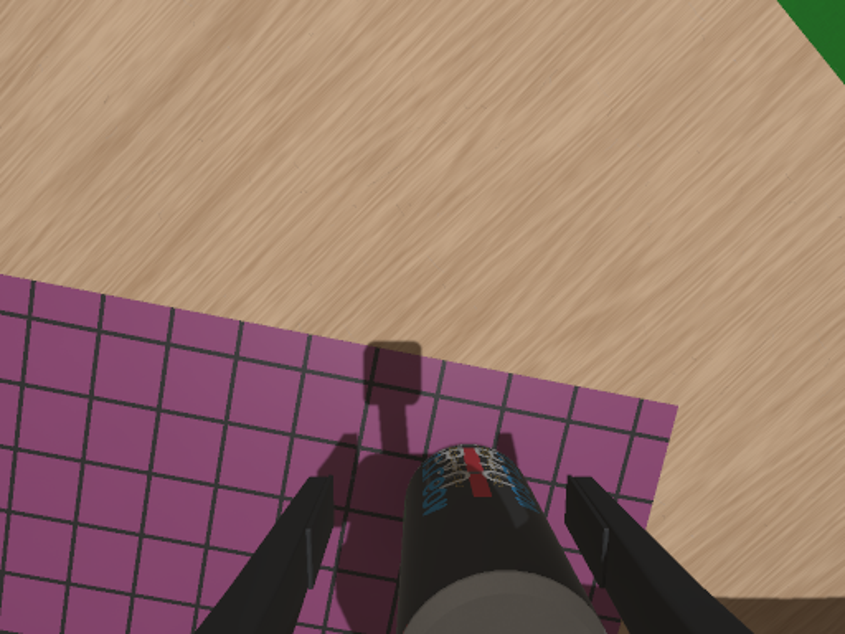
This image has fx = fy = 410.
With respect to the gripper tips, the lateral displacement of the can is 0.012 m right.
The approach depth from the fingertips to point column 844, row 137 is about 0.108 m.
The separation between the fingertips and point column 657, row 217 measures 0.191 m.
Depth-wise, along the approach, point column 538, row 263 lies in front of the fingers by 0.104 m.
Relative to the camera, the can sits at a depth of 0.142 m.
